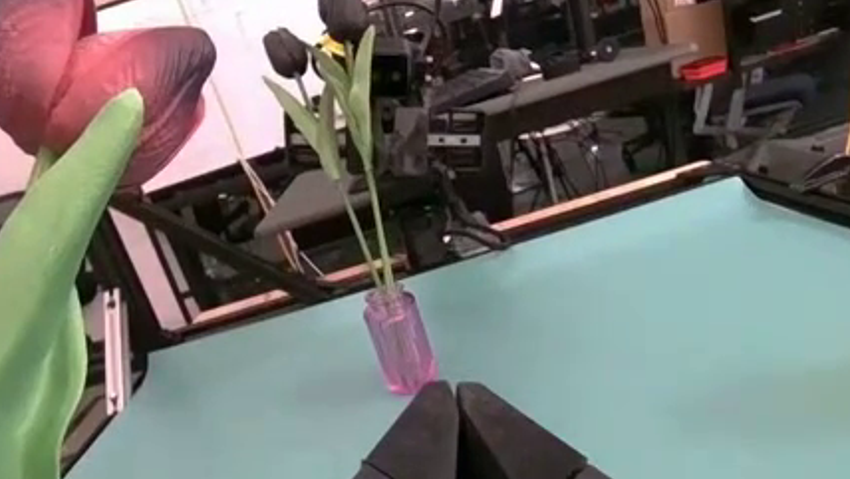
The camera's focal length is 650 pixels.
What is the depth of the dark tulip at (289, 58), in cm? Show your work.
Physical size ≈ 4.6 cm
Edge pixels: (278, 30), (297, 76)
Size in the image = √((297 - 278)² + (76 - 30)²) = 50 px
Distance = focal length × physical size / size in the image = 650 × 4.6 / 50 = 59.8 cm
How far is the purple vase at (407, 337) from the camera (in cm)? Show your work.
Physical size ≈ 4.2 cm
Edge pixels: (376, 347), (425, 332)
Size in the image = √((425 - 376)² + (347 - 332)²) = 51 px
Distance = focal length × physical size / size in the image = 650 × 4.2 / 51 = 53.5 cm
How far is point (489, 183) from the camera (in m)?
1.107
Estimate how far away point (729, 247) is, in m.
0.602
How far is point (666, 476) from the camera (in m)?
0.351
